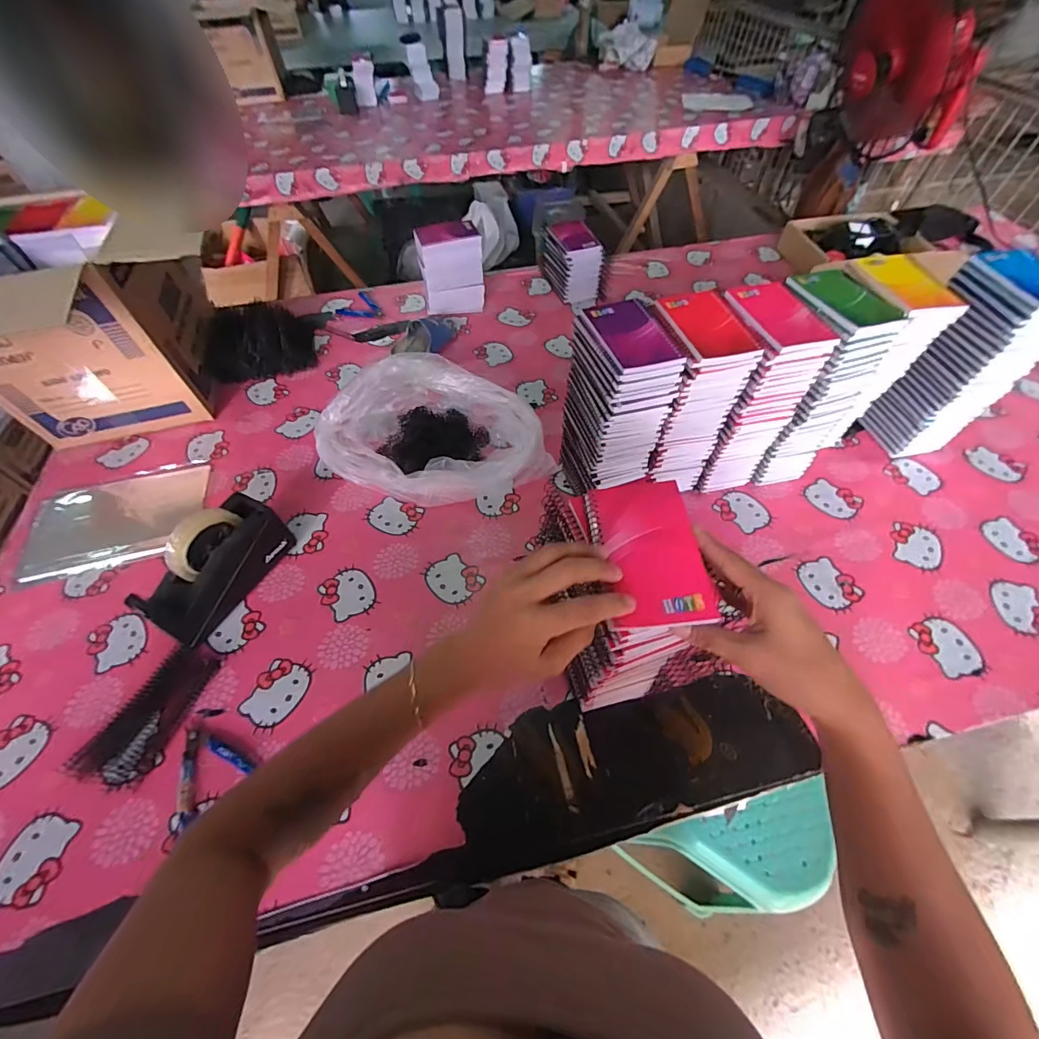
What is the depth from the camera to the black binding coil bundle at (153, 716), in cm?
57.8
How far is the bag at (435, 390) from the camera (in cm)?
76.8
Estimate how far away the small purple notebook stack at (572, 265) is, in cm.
107.2
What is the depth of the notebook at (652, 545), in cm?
37.5
